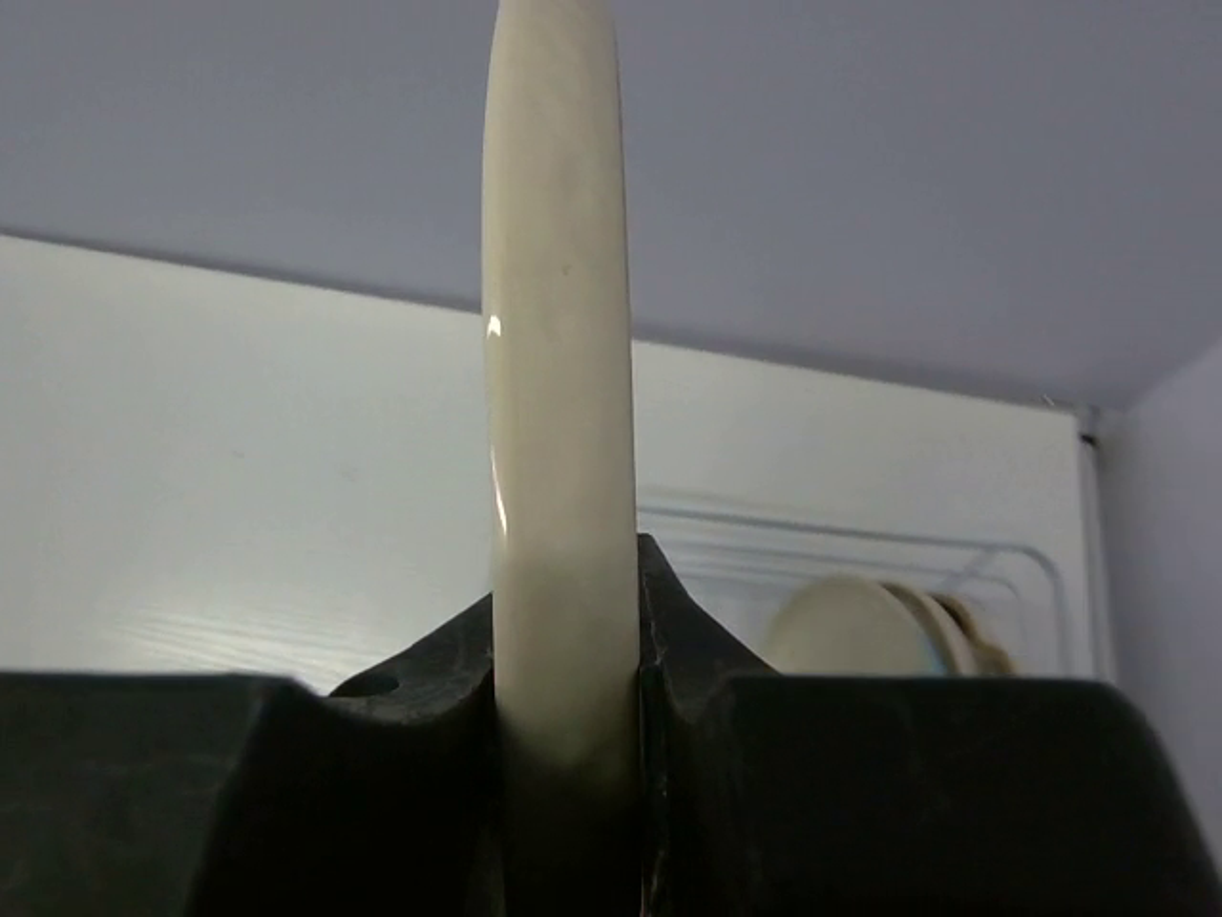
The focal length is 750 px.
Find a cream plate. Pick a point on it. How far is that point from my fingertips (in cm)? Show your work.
Where the fingertips would meet: pixel (599, 548), depth ≈ 14.9 cm
Cream plate: pixel (554, 342), depth ≈ 8.0 cm
Ahead = object depth - fingertip depth = 8.0 - 14.9 = -6.9 cm
Right of the fingertips ≈ -0.2 cm
Down from the fingertips ≈ -3.0 cm
Straight-line distance = √(ahead² + right² + down²) = √((-6.9)² + (-0.2)² + (-3.0)²) = 7.5 cm
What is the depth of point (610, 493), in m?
0.080
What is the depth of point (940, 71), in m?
0.333
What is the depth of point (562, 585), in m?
0.078
